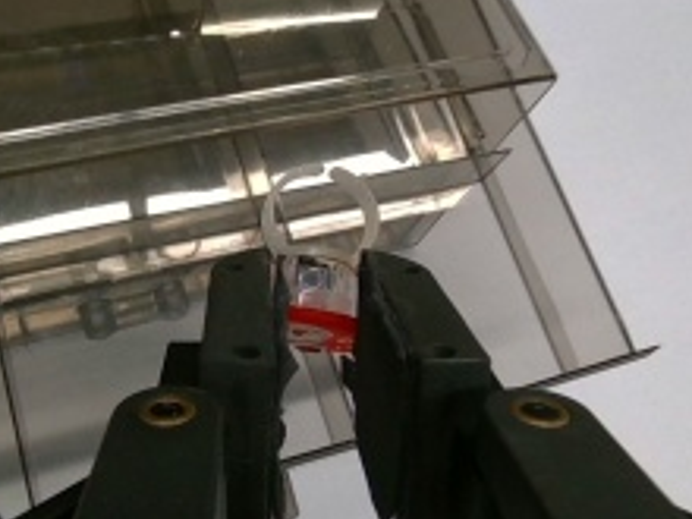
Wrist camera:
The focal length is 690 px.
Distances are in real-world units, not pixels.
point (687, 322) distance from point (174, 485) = 0.294 m
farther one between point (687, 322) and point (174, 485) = point (687, 322)
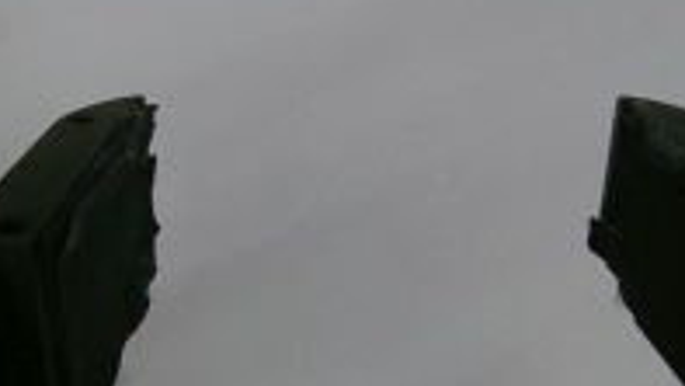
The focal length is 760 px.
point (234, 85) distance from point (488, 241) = 0.089 m
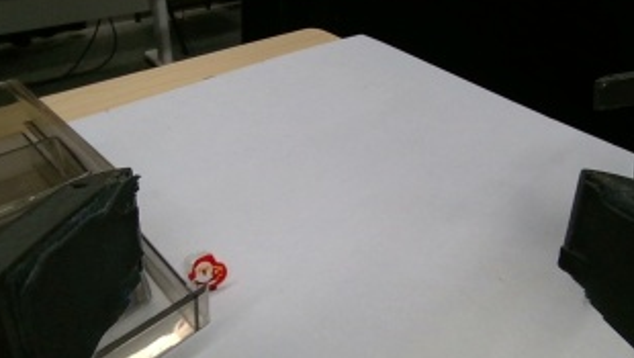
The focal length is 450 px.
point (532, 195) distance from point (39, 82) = 1.765 m
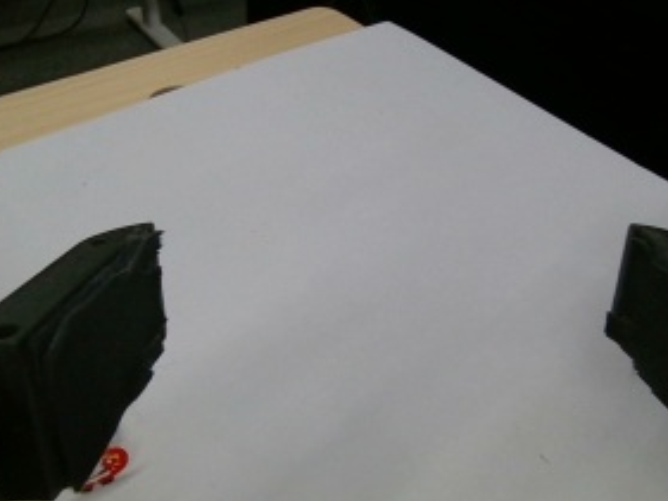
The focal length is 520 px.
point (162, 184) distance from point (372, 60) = 0.249 m
